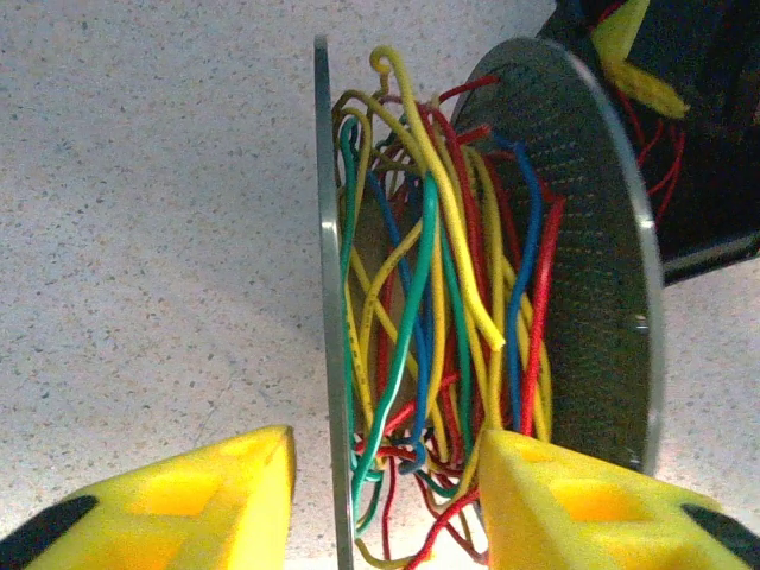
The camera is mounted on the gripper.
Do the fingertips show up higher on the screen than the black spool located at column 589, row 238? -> no
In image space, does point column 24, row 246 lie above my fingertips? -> yes
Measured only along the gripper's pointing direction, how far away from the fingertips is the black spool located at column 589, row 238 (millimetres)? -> 38 millimetres
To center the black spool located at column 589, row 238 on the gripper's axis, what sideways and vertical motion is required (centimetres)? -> 5 centimetres to the right / 3 centimetres up
